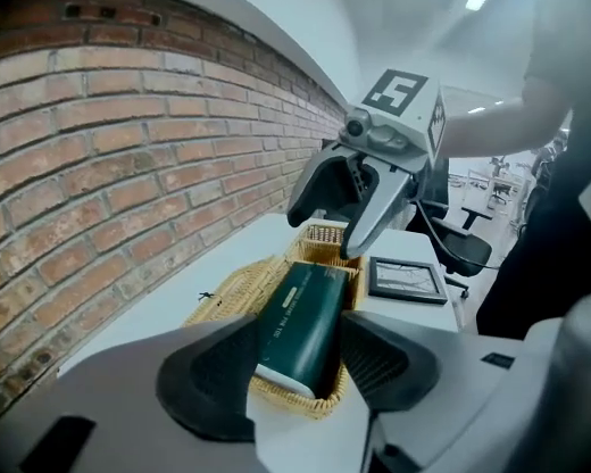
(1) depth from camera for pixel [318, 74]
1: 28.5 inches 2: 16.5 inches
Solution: 1
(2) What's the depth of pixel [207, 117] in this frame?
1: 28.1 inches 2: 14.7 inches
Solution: 2
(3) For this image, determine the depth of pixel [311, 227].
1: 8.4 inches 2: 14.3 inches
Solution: 2
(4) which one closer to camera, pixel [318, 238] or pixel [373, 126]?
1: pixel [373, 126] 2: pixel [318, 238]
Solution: 1
